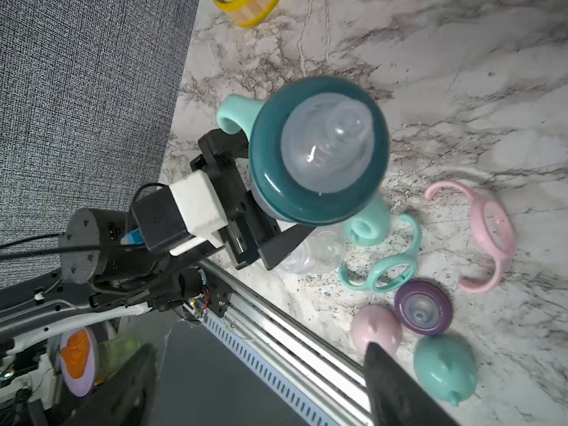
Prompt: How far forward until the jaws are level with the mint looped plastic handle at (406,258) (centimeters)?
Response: 21.5 centimeters

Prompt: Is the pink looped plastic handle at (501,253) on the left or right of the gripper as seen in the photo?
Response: right

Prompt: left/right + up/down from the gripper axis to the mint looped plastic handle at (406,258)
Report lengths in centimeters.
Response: 18.8 centimeters to the right and 11.0 centimeters down

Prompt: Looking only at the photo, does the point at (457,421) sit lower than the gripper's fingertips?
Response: yes

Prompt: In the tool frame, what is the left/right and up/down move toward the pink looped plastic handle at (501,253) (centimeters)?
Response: 26.2 centimeters to the right and 7.4 centimeters down

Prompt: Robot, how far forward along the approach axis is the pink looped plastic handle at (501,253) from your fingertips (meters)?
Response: 0.173 meters

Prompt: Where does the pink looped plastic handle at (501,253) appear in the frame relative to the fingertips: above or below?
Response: above

